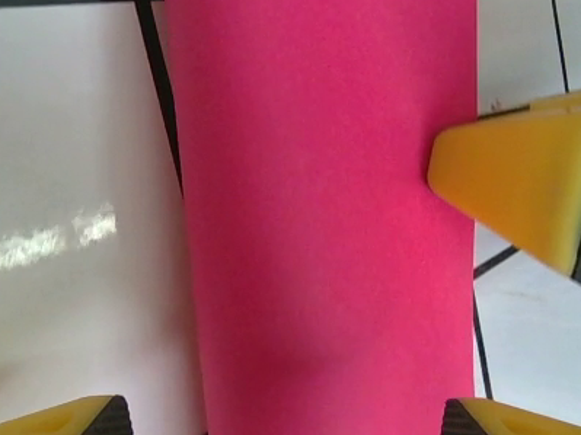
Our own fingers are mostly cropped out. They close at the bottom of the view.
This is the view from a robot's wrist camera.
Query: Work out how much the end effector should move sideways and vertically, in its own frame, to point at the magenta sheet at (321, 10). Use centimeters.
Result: Right: 0.8 cm / up: 5.6 cm.
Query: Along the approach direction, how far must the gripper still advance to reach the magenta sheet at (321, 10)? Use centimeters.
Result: 6.5 cm.
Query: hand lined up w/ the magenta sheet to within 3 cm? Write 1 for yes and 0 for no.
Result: 0
